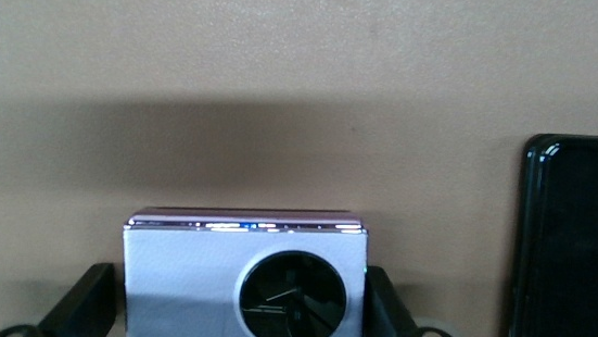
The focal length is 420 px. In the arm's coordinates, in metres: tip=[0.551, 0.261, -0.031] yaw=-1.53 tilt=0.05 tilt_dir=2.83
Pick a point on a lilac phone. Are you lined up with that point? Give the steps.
Lilac phone: pixel (186, 286)
Going straight down, the gripper lands at: (239, 276)
Error right in the image ≈ -0.013 m
Error up in the image ≈ 0.017 m (measured parallel to the ground, though from here the point appears below the landing spot)
Image right, in the arm's axes = (cos(yaw), sin(yaw)) = (cos(-1.53), sin(-1.53)) = (0.041, -0.999)
Image up, in the arm's axes = (-sin(yaw), cos(yaw)) = (0.999, 0.041)
Move = error right * image right + error up * image up = -0.013 * (0.041, -0.999) + 0.017 * (0.999, 0.041) = (0.016, 0.014) m
New position = tip + move = (0.551, 0.261) + (0.016, 0.014) = (0.567, 0.275) m
Distance to move = sqrt(0.016^2 + 0.014^2) = 0.021 m
Lined up (within 0.02 m)? 0.021 >= 0.02, so no
